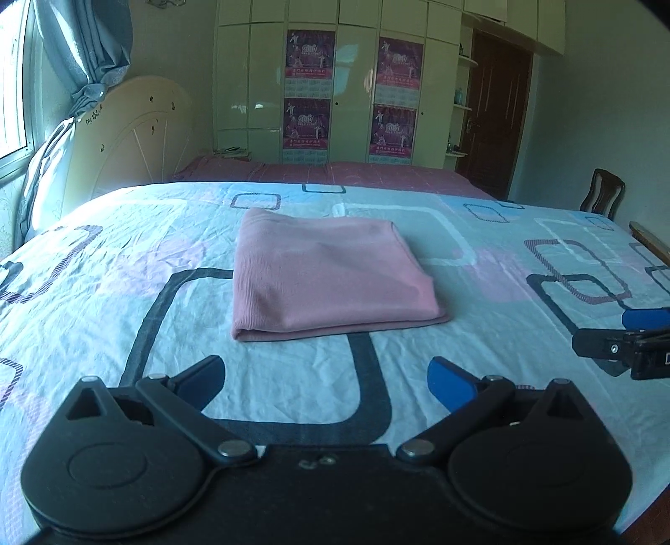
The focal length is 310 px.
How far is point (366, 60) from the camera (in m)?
2.07
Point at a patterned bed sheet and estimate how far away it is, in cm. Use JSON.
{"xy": [126, 294], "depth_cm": 34.3}
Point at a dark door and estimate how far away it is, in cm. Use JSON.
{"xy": [494, 109], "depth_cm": 270.8}
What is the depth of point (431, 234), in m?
0.57
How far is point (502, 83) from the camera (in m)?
2.51
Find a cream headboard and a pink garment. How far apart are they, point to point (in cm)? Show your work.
Cream headboard: at (138, 134), depth ≈ 109.8 cm
Pink garment: at (331, 273), depth ≈ 36.9 cm
Gap across the image ≈ 108.1 cm
Depth gap = 109.8 − 36.9 = 72.9 cm
Straight-line distance = √(gap across the image² + depth gap²) = √(108.1² + 72.9²) = 130.4 cm
